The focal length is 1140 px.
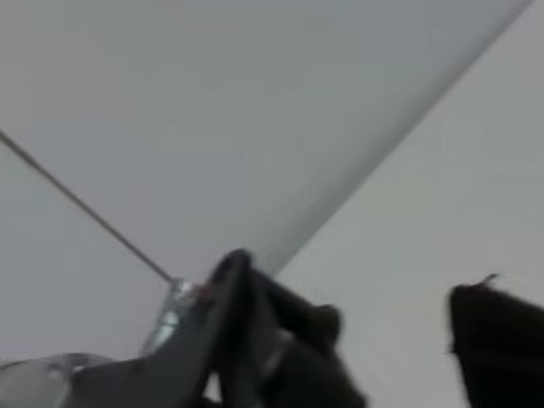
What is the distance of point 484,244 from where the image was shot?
628 mm

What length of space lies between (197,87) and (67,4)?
100 millimetres

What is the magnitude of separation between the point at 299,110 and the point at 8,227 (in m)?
0.203

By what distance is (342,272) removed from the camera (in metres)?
0.716

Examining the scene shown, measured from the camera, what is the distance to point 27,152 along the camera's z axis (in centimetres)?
70.6

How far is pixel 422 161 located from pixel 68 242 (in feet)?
0.761

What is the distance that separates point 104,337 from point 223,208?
11.7 cm

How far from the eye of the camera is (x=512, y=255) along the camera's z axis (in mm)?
606

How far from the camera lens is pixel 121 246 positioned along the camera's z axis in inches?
29.33

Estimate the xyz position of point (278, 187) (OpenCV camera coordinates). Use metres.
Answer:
(0.005, -0.011, 0.766)

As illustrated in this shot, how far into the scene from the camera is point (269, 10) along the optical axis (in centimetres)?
72.3

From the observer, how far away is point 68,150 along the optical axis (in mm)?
714

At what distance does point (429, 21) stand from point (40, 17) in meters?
0.255

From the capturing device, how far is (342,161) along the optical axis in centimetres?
77.3

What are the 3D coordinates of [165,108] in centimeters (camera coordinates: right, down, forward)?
(-6.8, -6.1, 72.4)

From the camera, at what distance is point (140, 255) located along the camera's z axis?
75.3 centimetres

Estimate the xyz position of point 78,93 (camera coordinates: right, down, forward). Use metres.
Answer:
(-0.121, -0.069, 0.704)
